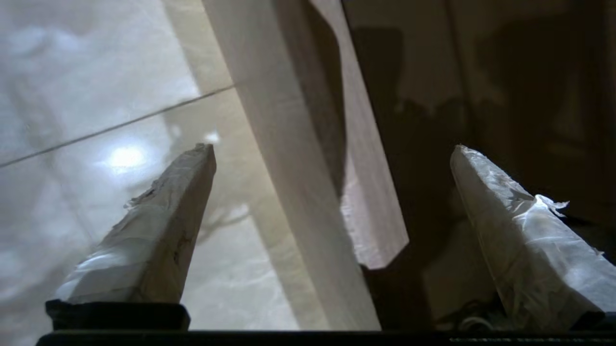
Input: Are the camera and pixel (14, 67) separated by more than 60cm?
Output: No.
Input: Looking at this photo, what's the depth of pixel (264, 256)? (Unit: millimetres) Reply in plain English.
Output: Relative to the camera, pixel (264, 256) sits at a depth of 520mm.
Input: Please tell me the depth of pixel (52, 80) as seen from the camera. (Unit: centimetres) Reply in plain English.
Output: Measured from the camera, pixel (52, 80) is 41.2cm away.
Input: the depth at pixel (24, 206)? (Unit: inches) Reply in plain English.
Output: Pixel (24, 206) has a depth from the camera of 17.1in.
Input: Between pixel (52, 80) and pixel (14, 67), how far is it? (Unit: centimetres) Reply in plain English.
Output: As the crow flies, pixel (14, 67) to pixel (52, 80) is 4.3cm.
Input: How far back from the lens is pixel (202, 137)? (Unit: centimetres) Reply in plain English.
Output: The depth of pixel (202, 137) is 46.4cm.
